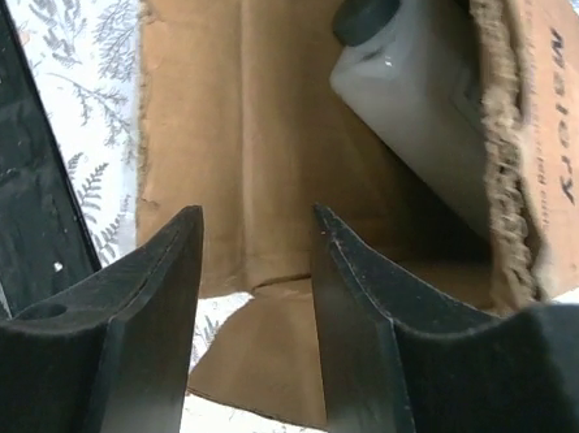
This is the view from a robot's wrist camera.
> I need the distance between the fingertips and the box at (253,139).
0.09 m
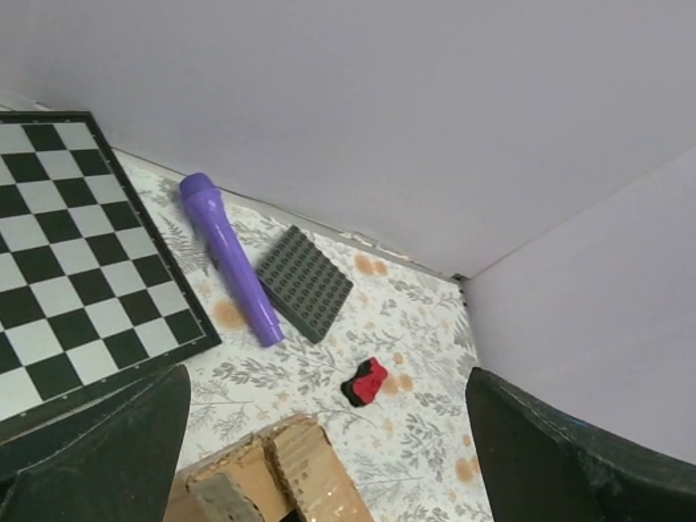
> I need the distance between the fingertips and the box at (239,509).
0.14 m
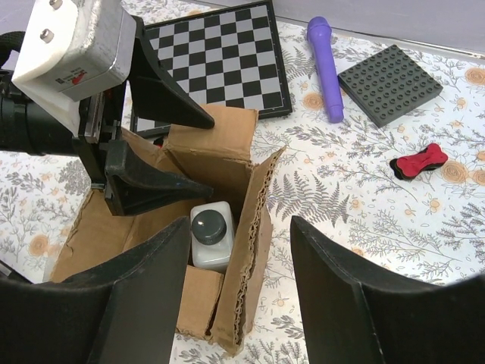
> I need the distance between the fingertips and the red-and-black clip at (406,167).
0.41 m
